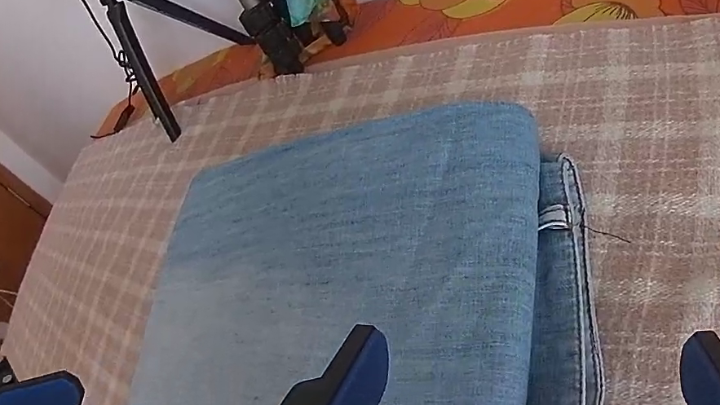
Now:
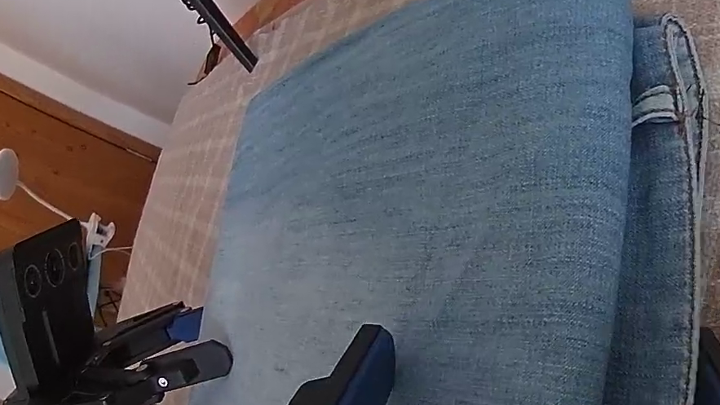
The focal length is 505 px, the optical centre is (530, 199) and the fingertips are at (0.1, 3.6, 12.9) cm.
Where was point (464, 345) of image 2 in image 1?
[427, 365]
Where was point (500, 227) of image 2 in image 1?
[453, 289]
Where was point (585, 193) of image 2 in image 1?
[512, 269]
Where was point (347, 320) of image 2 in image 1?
[324, 357]
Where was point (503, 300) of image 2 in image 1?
[457, 334]
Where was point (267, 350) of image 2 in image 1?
[233, 384]
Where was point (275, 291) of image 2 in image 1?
[240, 336]
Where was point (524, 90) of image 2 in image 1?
[469, 200]
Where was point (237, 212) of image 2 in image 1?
[183, 269]
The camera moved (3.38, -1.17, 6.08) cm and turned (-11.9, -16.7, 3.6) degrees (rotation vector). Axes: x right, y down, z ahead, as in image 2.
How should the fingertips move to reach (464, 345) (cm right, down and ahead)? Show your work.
Same point in image 1: (427, 365)
Lens distortion: small
Corrected for the turn = (427, 365) rotated by (11.9, 16.7, -3.6) degrees = (584, 254)
Shift in x = 584 - 464 = 120 px
Pixels from centre = 584 - 530 = 54 px
Depth = (focal length · move right - pixels from centre · move ahead) / shift = (505 · 3.38 - 54 · 6.08) / 120 = (1706.9 - 328.32) / 120 = 1378.58 / 120 = 11.5 cm
Right of the camera ≈ -1.6 cm
Down from the camera ≈ 3.5 cm
Offset = (right, down, depth) - fingertips = (-1.6, 3.5, 11.5) - (0.1, 3.6, 12.9) = (-1.7, -0.1, -1.4) cm
Is that point where the fingertips would close? yes
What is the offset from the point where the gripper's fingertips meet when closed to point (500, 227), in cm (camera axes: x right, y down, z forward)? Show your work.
Same point in image 1: (453, 289)
Lens distortion: small
Corrected for the turn = (453, 289) rotated by (11.9, 16.7, -3.6) degrees = (604, 182)
Shift in x = 604 - 500 = 104 px
Pixels from centre = 604 - 530 = 74 px
Depth = (focal length · move right - pixels from centre · move ahead) / shift = (505 · 3.38 - 74 · 6.08) / 104 = (1706.9 - 449.92) / 104 = 1256.98 / 104 = 12.1 cm
Right of the camera = (x - centre x) · depth / focal length = (500 - 530) · 12.1 / 505 = -0.7 cm
Down from the camera = (y - centre y) · depth / focal length = (227 - 199) · 12.1 / 505 = 0.7 cm
Offset = (right, down, depth) - fingertips = (-0.7, 0.7, 12.1) - (0.1, 3.6, 12.9) = (-0.8, -2.9, -0.8) cm
Is that point where the fingertips would close? no
